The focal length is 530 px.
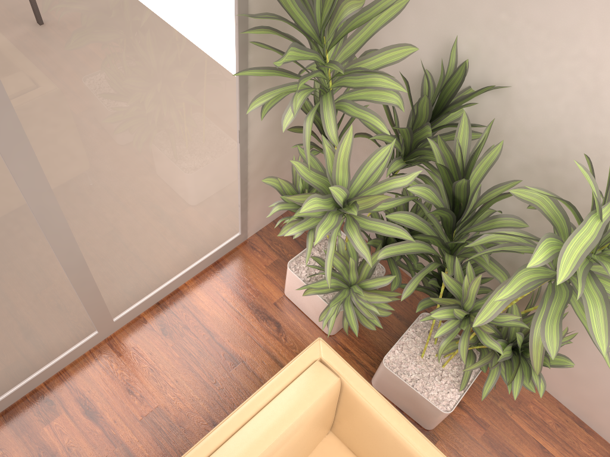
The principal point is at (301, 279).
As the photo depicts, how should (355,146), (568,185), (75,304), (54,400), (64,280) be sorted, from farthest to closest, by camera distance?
1. (355,146)
2. (54,400)
3. (75,304)
4. (64,280)
5. (568,185)

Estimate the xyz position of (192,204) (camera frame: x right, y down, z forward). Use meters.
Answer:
(-0.56, -0.38, 2.71)

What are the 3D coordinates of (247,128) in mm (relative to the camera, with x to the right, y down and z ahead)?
(-265, -747, 2603)

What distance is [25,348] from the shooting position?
250 centimetres

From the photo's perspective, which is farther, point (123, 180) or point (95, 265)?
point (95, 265)

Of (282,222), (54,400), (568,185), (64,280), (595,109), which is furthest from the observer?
(282,222)

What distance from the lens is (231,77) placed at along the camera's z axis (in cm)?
228

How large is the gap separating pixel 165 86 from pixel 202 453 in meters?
1.41

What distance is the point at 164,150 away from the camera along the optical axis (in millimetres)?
2282

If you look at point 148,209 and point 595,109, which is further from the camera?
point 148,209

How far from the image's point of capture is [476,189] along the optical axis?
2043mm

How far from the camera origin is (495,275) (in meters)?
2.08

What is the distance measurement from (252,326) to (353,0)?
1.95 metres

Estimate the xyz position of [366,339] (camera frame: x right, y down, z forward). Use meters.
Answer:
(0.38, 0.36, 3.12)

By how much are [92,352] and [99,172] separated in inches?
48.3

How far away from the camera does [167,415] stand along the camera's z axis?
2778 millimetres

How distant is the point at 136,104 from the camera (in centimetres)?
200

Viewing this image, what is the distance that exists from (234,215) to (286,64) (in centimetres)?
93

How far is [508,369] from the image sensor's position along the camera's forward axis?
2.13 meters

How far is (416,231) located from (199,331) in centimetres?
135

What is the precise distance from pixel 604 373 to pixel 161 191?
236 centimetres

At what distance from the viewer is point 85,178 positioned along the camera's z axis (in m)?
2.06

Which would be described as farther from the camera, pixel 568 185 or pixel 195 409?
pixel 195 409
